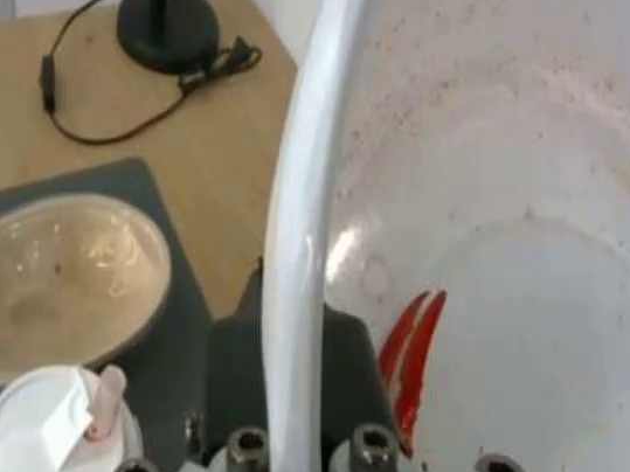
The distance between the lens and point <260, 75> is 83.9 centimetres.
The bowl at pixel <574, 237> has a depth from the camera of 20.0 centimetres.
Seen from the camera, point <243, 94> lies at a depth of 80.5 centimetres.
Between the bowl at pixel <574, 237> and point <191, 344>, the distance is 42.3 centimetres.
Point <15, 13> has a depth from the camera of 115.0 centimetres.
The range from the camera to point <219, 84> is 79.9 centimetres.
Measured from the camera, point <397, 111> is 17.6 centimetres away.
